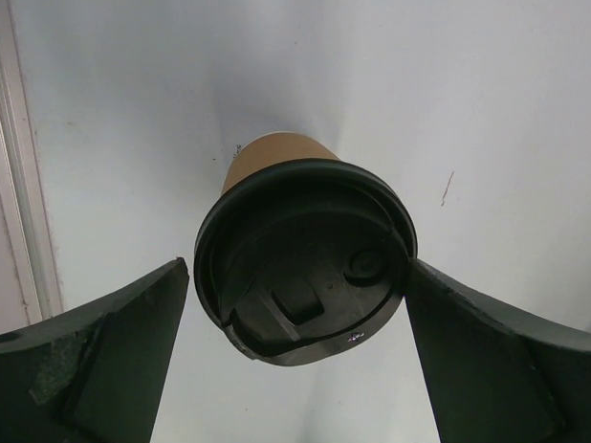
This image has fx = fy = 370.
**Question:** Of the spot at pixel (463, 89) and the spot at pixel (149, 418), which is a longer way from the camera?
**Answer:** The spot at pixel (463, 89).

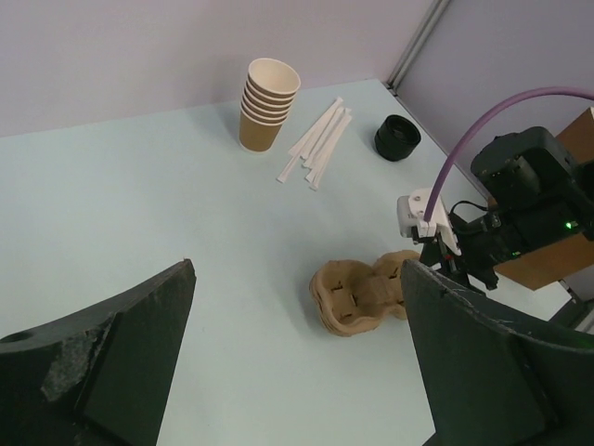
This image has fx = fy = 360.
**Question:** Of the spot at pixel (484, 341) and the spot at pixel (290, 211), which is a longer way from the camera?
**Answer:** The spot at pixel (290, 211).

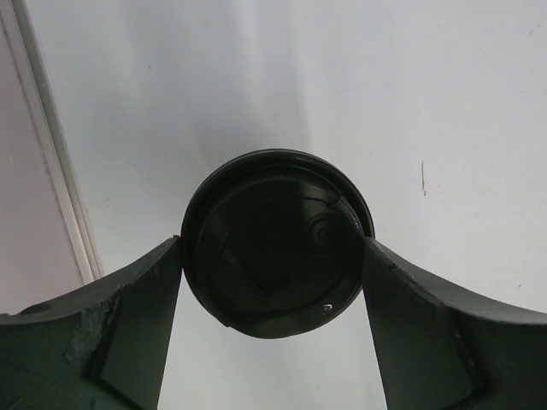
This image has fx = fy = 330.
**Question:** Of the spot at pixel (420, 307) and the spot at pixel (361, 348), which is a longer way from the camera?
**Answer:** The spot at pixel (361, 348).

